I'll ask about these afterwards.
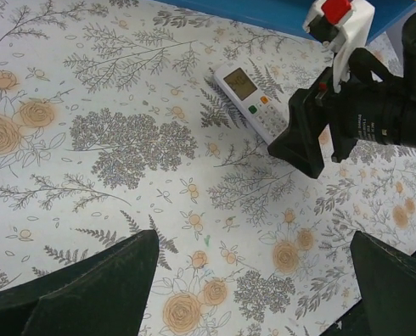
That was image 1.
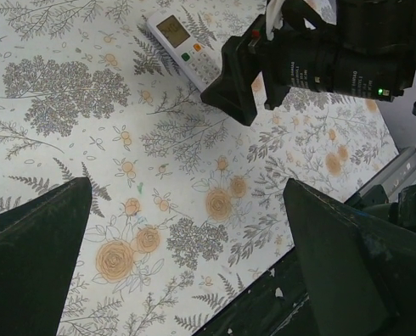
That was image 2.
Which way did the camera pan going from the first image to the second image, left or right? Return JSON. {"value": "right"}
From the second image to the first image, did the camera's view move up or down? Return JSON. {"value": "up"}
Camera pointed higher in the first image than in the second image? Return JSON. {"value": "yes"}
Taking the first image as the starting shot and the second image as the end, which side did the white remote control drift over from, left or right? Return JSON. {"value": "right"}
